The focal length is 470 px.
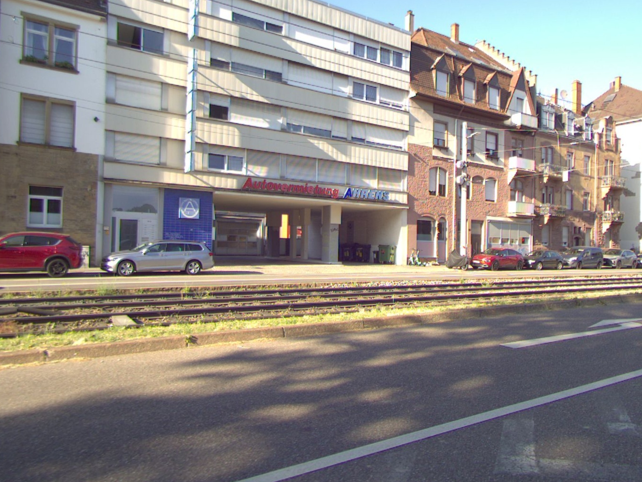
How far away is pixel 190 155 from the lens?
24.0 meters

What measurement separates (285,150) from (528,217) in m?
24.2

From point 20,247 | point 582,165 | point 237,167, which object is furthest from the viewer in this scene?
point 582,165

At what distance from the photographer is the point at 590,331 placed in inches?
289

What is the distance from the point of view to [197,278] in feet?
54.4

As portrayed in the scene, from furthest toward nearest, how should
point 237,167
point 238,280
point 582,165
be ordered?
point 582,165 > point 237,167 > point 238,280

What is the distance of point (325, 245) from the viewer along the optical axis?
3207cm

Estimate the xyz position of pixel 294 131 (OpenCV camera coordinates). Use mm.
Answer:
(-1618, -6416, 28576)

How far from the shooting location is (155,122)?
79.8 ft

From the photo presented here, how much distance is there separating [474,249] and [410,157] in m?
9.71

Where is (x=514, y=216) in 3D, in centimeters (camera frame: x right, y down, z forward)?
(1674, -200, 3987)

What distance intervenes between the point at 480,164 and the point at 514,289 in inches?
952

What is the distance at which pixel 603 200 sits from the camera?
4718cm

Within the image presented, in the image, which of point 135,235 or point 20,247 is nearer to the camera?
point 20,247

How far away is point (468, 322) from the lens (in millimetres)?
8003

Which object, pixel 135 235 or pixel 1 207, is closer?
pixel 1 207

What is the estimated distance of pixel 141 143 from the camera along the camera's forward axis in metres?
24.2

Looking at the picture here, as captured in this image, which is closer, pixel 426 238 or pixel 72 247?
pixel 72 247

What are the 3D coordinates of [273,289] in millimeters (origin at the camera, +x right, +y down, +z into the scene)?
(-1432, 1405, 14190)

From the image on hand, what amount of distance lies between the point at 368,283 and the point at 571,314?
26.0 feet

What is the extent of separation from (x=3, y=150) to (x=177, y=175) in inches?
298

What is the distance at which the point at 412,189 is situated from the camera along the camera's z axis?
111 feet

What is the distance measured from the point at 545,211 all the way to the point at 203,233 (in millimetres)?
30052
